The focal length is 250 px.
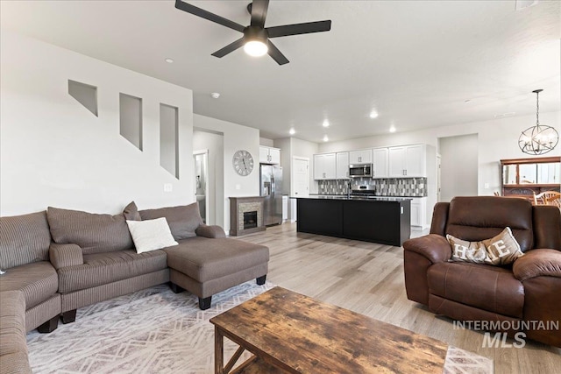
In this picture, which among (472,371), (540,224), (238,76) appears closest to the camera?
(472,371)

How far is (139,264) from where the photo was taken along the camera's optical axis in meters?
2.57

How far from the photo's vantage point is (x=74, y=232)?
8.54 feet

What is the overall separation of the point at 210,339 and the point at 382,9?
3.19m

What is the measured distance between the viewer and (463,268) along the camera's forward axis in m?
2.15

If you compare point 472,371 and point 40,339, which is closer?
point 472,371

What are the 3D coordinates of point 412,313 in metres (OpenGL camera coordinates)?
(1.26, -1.20, -2.37)

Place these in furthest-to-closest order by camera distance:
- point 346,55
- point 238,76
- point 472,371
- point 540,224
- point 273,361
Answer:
point 238,76 > point 346,55 > point 540,224 > point 472,371 > point 273,361

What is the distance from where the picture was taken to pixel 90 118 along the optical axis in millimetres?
3186

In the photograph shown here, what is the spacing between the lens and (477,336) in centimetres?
199

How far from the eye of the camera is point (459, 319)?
2.12m

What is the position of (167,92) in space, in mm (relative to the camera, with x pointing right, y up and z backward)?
(-1788, 1503, -3943)

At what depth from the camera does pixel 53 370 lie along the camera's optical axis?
162cm

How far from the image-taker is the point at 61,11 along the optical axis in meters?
2.33

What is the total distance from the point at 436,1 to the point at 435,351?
2.63 meters

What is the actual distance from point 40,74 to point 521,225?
17.6 feet

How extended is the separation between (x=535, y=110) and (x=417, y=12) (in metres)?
5.22

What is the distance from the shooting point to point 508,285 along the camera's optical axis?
1893 millimetres

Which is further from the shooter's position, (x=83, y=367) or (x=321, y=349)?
(x=83, y=367)

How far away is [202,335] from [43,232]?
194cm

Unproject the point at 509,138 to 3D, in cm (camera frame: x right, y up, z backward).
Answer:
(548, 115, -594)

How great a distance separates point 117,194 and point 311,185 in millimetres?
6801

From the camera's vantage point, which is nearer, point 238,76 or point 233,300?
point 233,300
